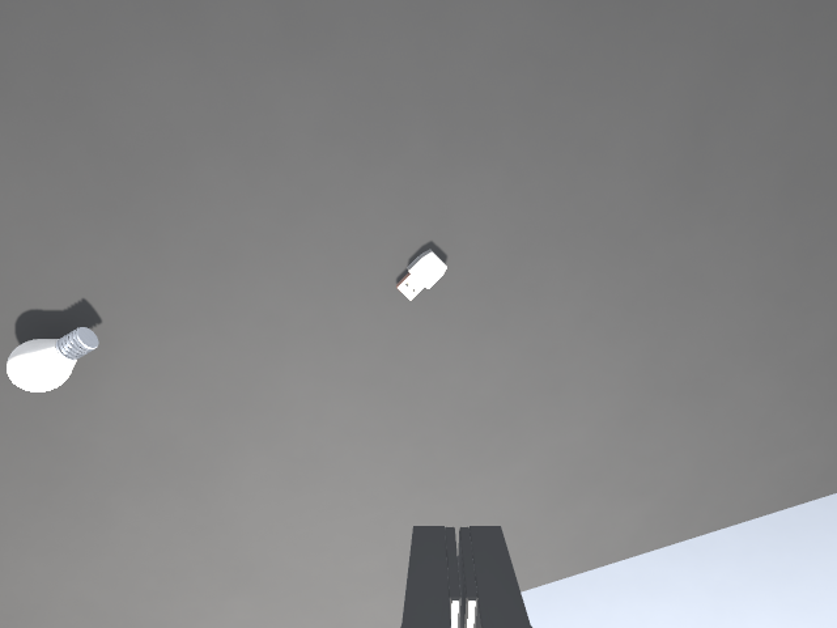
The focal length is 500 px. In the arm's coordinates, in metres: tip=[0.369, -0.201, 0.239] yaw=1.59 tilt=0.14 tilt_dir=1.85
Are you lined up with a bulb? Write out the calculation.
Bulb: at (49, 360)
Where the gripper would land: (386, 285)
Gap right in the image ≈ -0.178 m
Gap up in the image ≈ -0.026 m
Image right, in the arm's axes = (cos(yaw), sin(yaw)) = (cos(1.59), sin(1.59)) = (-0.019, 1.000)
Image up, in the arm's axes = (-sin(yaw), cos(yaw)) = (-1.000, -0.019)
Move = gap right × image right + gap up × image up = -0.178 × (-0.019, 1.000) + (-0.026) × (-1.000, -0.019) = (0.029, -0.178) m
New position = tip + move = (0.369, -0.201) + (0.029, -0.178) = (0.398, -0.379) m
Distance to move = √(0.029² + (-0.178)²) = 0.180 m
Lined up (within 0.02 m)? 0.180 ≥ 0.02, so no
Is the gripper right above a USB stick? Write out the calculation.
USB stick: at (421, 274)
Where the gripper would land: (386, 285)
Gap right in the image ≈ 0.019 m
Gap up in the image ≈ 0.008 m
Image right, in the arm's axes = (cos(yaw), sin(yaw)) = (cos(1.59), sin(1.59)) = (-0.019, 1.000)
Image up, in the arm's axes = (-sin(yaw), cos(yaw)) = (-1.000, -0.019)
Move = gap right × image right + gap up × image up = 0.019 × (-0.019, 1.000) + 0.008 × (-1.000, -0.019) = (-0.008, 0.019) m
New position = tip + move = (0.369, -0.201) + (-0.008, 0.019) = (0.361, -0.182) m
Distance to move = √((-0.008)² + 0.019²) = 0.021 m
Lined up (within 0.02 m)? 0.021 ≥ 0.02, so no
